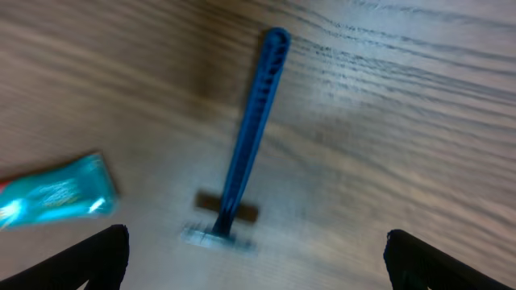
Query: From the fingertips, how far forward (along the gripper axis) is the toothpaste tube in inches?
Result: 2
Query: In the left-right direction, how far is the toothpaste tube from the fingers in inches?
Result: left 4
